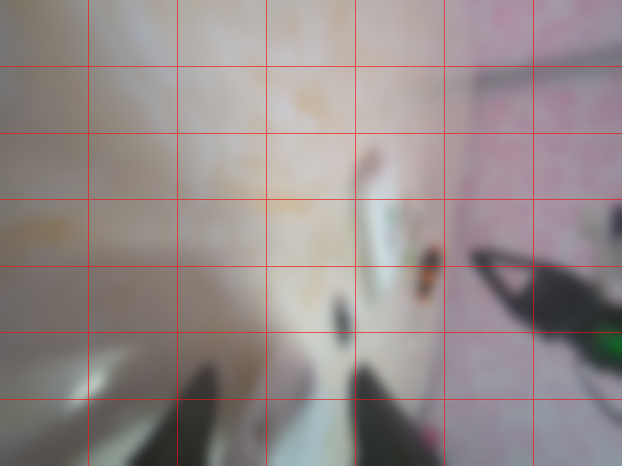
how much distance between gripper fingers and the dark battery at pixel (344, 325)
11.8cm
